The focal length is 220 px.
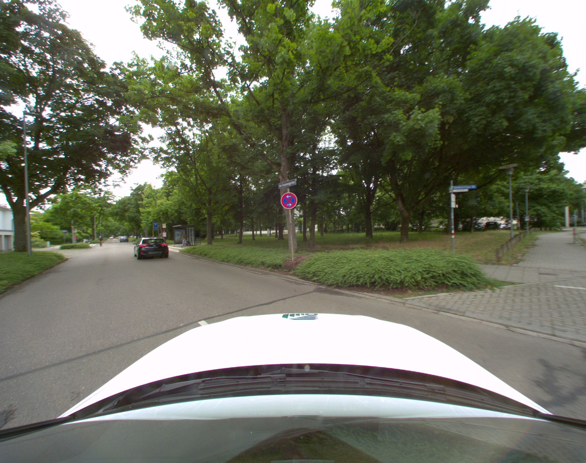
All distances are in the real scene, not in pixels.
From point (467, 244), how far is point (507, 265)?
20.3ft

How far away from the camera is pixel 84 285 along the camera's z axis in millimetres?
7392

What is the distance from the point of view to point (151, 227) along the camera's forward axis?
140 ft

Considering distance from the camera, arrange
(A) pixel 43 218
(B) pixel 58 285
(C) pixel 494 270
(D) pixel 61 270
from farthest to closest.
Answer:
(A) pixel 43 218 → (D) pixel 61 270 → (B) pixel 58 285 → (C) pixel 494 270

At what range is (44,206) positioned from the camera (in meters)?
15.3

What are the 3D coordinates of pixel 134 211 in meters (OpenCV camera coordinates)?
(-35.38, -4.02, 47.71)

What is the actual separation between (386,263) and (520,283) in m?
3.21

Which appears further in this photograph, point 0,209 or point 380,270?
point 0,209

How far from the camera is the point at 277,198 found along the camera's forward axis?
1641 cm

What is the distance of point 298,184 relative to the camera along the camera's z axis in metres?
14.6

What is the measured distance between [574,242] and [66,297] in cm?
2342

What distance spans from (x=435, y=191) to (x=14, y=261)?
22.6 m

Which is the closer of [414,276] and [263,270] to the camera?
[414,276]

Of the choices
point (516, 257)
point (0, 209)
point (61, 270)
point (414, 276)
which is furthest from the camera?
point (0, 209)

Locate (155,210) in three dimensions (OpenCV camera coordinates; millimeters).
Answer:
(-20415, -2747, 31586)

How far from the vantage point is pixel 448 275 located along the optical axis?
5262 mm

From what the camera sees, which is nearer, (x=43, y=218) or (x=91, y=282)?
(x=91, y=282)

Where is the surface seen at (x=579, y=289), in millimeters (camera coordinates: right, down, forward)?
(6072, 1257, 4712)

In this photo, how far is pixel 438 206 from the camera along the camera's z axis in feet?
82.9

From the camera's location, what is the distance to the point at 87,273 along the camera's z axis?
9999 millimetres

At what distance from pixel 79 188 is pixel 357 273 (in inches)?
820

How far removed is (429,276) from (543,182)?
33839 millimetres

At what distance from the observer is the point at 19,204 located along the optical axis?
13.7 meters
